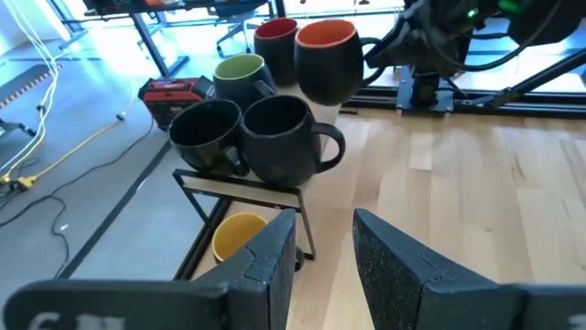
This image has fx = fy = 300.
[request] please estimate depth for the black mug seen at x=284, y=145
I need it in mm.
[reply] 346
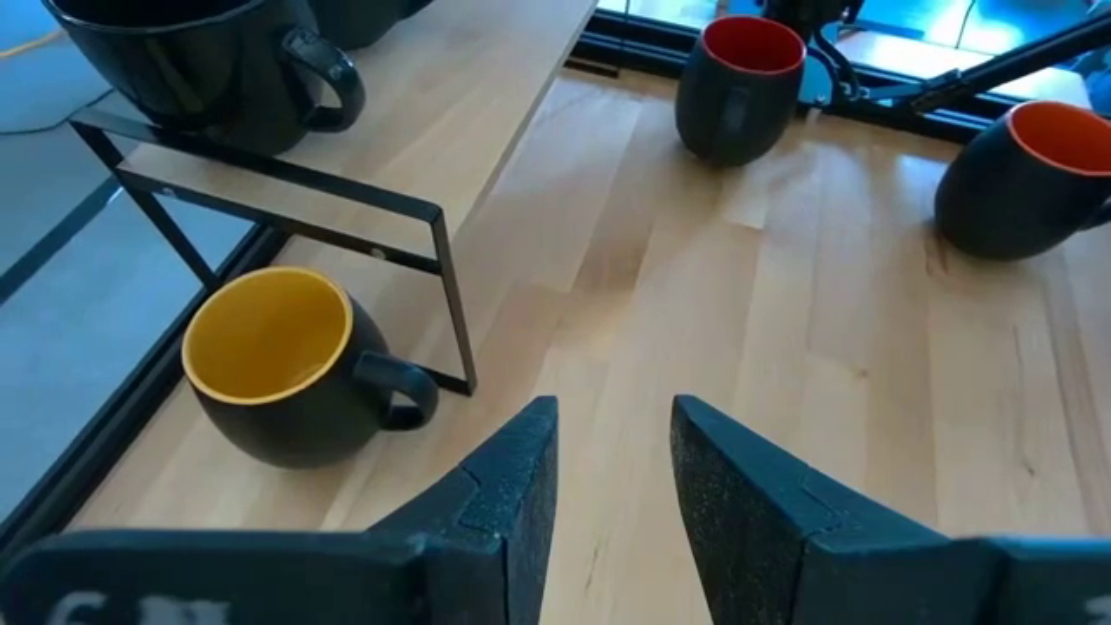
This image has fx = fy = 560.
[request] please estimate depth for the yellow-lined dark mug
I need it in mm.
[reply] 339
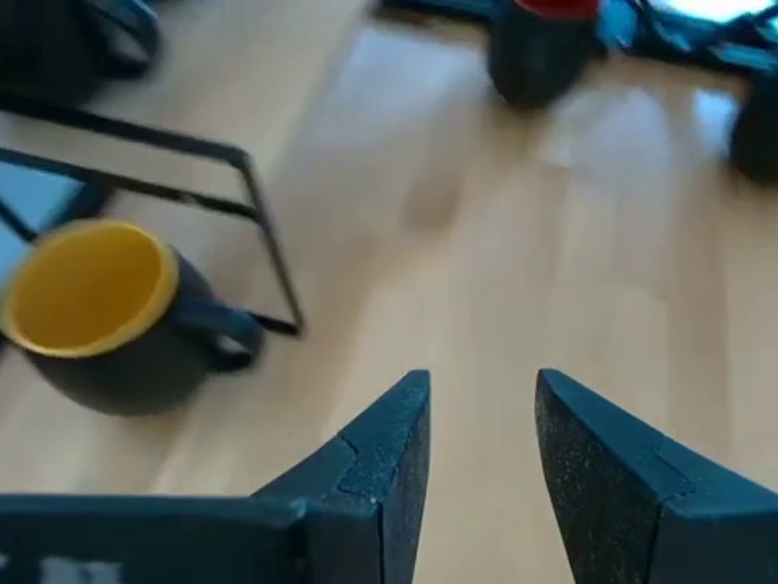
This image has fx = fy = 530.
[request] please estimate depth for the yellow-lined mug
I need it in mm.
[reply] 333
